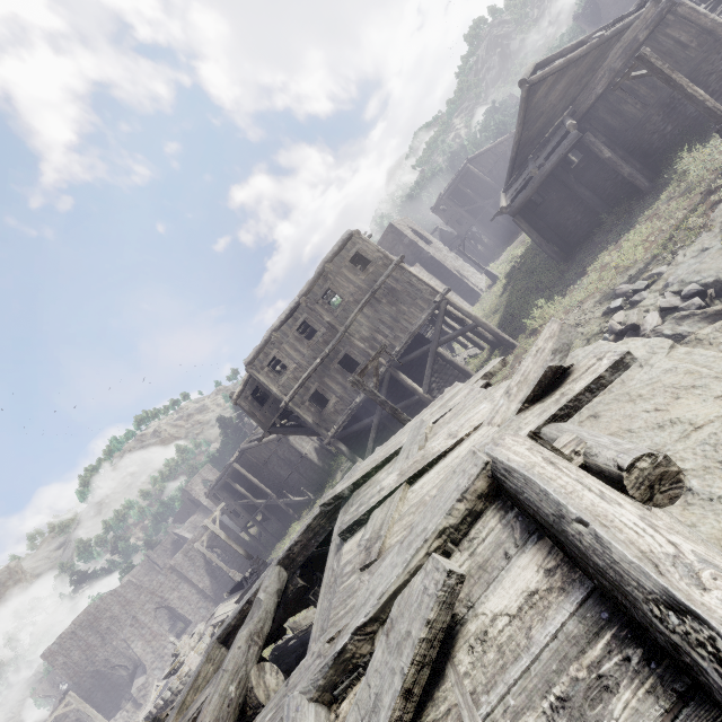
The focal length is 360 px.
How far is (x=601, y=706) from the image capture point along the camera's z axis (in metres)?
1.30

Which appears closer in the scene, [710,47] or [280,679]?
[280,679]

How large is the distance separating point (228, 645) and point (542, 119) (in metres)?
24.8

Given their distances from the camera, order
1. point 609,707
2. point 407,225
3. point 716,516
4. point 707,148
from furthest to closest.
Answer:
point 407,225, point 707,148, point 716,516, point 609,707

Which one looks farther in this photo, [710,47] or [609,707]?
[710,47]

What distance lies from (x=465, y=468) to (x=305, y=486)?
38.8 metres

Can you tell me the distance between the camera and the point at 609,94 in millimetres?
17125

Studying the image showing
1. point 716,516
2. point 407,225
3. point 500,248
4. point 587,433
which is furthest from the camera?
point 500,248

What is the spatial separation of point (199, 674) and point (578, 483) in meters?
7.87

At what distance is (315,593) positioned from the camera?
7105mm

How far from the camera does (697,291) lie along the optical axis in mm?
9766

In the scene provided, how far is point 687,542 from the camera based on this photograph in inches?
51.9

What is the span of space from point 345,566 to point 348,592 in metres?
0.52

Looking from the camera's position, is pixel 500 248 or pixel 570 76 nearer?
pixel 570 76

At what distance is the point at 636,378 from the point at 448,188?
44.1m

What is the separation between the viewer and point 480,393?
519 cm

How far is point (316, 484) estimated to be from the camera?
38.2 meters

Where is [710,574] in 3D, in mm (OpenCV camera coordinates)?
(1133, 694, 1172)

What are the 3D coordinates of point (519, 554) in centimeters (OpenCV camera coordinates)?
(86, 105, 196)

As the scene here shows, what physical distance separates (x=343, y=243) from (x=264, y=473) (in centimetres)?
2986

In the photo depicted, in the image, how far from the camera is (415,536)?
2545 millimetres

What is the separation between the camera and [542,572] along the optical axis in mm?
1797

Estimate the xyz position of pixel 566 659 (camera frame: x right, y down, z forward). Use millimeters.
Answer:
(845, 1225, 1482)
